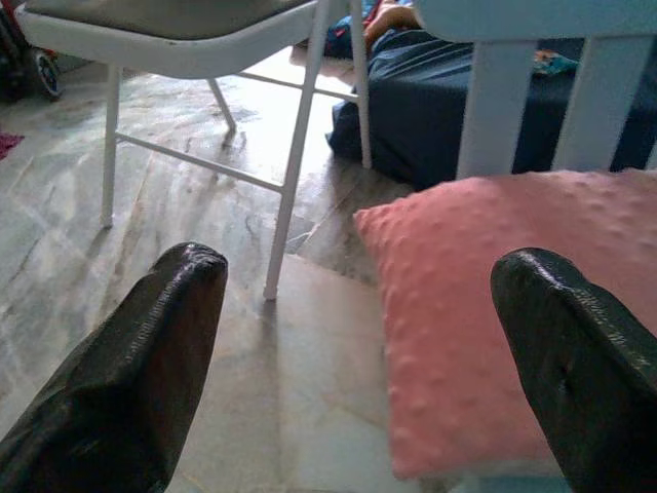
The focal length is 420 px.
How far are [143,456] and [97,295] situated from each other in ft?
2.607

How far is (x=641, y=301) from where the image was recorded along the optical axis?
0.247 metres

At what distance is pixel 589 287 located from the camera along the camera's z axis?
0.074m

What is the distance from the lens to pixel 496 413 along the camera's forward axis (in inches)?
8.85

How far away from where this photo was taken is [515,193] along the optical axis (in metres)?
0.311

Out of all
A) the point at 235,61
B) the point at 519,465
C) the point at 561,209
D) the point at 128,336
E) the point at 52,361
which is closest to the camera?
the point at 128,336

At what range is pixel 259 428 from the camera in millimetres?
574

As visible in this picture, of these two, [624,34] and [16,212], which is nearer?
[624,34]

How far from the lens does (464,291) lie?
0.262 meters

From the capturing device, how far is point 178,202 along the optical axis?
2.945 ft

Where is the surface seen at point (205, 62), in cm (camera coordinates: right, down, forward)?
(-14.2, -20.8, 45.5)

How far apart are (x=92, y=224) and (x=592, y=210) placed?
89.7 centimetres

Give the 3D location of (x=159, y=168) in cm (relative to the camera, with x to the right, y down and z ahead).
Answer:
(-41.2, -19.1, 97.6)

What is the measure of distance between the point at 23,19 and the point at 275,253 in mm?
463

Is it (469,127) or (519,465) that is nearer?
(519,465)

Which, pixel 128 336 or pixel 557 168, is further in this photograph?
pixel 557 168

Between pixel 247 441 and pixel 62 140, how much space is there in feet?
3.138

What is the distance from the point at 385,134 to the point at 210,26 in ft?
1.410

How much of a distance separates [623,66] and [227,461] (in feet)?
2.008

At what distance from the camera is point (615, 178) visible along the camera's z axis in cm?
32.4

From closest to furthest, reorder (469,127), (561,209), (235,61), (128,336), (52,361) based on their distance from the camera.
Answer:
(128,336), (561,209), (469,127), (235,61), (52,361)

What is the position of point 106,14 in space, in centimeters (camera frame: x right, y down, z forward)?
(-27.7, -28.6, 49.6)

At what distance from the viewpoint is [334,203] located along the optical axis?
87.7cm
